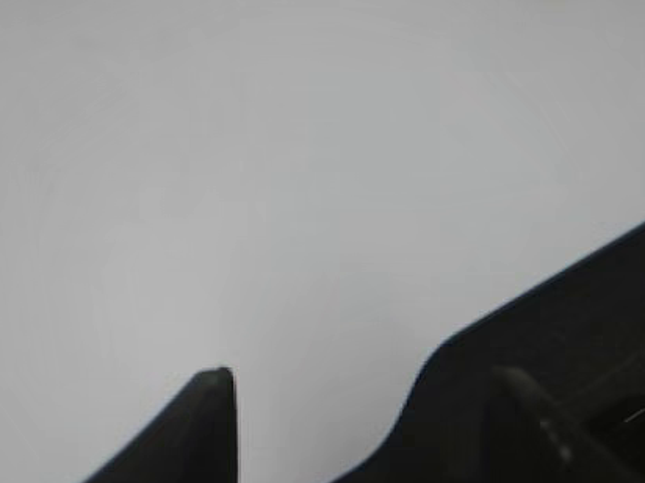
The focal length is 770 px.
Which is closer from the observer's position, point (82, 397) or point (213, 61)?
point (82, 397)

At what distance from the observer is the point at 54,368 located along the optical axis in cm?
31.8

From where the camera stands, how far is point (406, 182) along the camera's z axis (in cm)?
34.4

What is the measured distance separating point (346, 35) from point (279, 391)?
0.174m

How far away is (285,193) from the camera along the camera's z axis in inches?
13.49

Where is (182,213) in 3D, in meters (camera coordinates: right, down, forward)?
(-0.062, -0.012, 0.340)

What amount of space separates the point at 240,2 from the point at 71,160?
0.372 ft

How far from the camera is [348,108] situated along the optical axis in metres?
0.357

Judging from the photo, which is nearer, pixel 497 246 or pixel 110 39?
pixel 497 246

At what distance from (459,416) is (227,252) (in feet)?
2.388

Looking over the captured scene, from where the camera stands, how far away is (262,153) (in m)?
0.350

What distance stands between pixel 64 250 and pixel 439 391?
0.744 meters

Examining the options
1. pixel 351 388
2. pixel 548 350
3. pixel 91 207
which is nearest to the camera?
pixel 351 388

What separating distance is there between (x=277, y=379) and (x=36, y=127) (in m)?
0.162

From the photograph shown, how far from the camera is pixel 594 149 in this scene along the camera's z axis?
347 millimetres

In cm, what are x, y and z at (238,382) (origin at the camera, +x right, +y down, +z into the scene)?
(-3.4, 5.7, 31.4)

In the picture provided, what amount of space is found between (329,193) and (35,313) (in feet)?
0.439

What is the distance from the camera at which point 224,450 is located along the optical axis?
0.109 metres

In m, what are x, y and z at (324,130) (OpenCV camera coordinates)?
(0.001, -0.051, 0.354)

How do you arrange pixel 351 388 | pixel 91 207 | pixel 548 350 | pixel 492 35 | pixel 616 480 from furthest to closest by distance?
pixel 548 350 > pixel 492 35 > pixel 91 207 > pixel 351 388 > pixel 616 480

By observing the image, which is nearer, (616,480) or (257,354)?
(616,480)

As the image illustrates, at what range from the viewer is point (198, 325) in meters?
0.323

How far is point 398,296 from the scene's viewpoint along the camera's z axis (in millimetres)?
325
